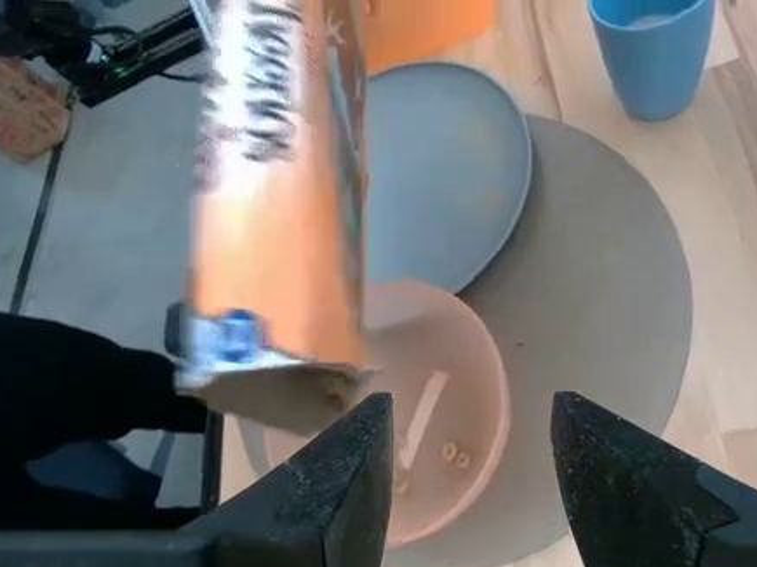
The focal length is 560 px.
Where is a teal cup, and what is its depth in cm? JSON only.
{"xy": [651, 32], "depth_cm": 34.3}
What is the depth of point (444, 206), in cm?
47.4
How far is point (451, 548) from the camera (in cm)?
37.2
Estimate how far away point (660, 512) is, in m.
0.066
